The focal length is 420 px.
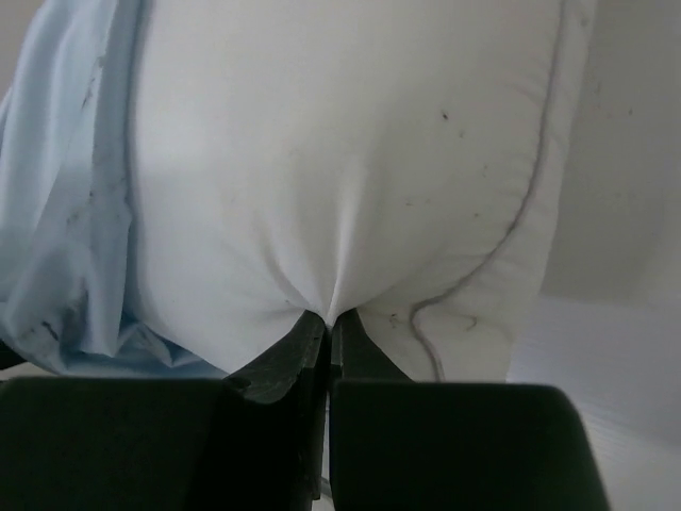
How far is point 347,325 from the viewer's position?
0.365 feet

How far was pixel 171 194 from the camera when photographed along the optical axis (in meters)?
0.196

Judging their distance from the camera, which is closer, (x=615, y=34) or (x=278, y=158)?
(x=278, y=158)

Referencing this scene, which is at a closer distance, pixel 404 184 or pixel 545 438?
pixel 545 438

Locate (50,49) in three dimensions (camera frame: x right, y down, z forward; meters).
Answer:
(-0.169, -0.115, 0.233)

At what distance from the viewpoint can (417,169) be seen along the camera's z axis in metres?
0.160

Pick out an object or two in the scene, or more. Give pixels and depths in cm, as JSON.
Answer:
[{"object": "pillow", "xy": [341, 160], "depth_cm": 15.9}]

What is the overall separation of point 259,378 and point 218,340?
0.383 ft

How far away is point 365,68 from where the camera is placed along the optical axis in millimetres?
165

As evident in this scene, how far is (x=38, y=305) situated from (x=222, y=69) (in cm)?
15.2

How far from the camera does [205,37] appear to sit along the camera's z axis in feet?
0.654

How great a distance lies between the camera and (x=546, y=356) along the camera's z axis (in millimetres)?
263

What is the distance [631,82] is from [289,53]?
19.0 cm

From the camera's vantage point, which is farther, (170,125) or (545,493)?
(170,125)

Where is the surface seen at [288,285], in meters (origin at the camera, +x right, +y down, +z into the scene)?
(-0.023, 0.012, 0.155)

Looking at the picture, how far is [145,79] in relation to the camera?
210 mm

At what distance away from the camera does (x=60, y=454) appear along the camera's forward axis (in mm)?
30

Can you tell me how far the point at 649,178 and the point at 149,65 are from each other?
0.272m
